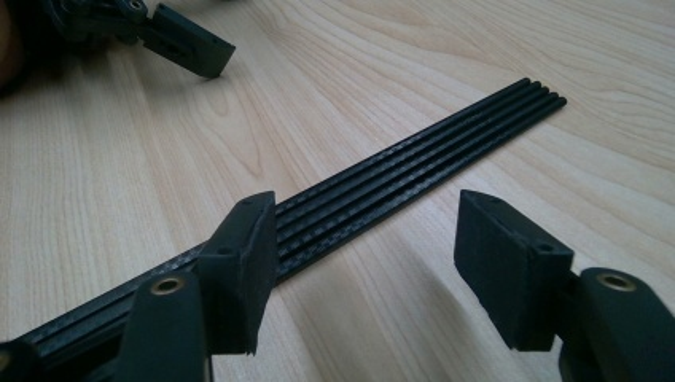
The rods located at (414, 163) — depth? 14.1 cm.
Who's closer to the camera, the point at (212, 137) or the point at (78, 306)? The point at (78, 306).
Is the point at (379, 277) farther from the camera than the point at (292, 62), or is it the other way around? The point at (292, 62).
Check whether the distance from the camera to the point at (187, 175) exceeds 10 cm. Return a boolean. True
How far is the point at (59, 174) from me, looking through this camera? 16.5 cm.
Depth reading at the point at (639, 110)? 14.9 cm.
